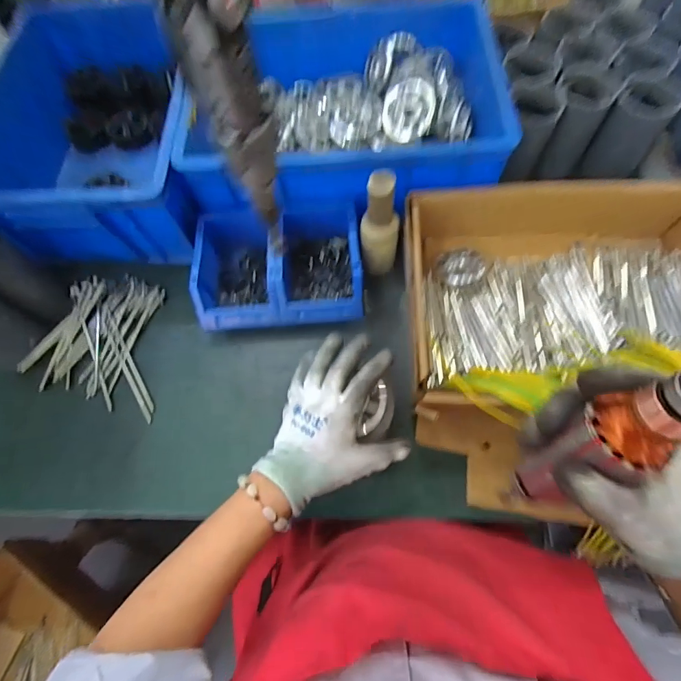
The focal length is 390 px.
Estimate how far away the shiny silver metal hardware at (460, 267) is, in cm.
52.0
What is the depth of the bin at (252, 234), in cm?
54.1
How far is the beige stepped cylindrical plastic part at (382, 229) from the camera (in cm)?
49.0
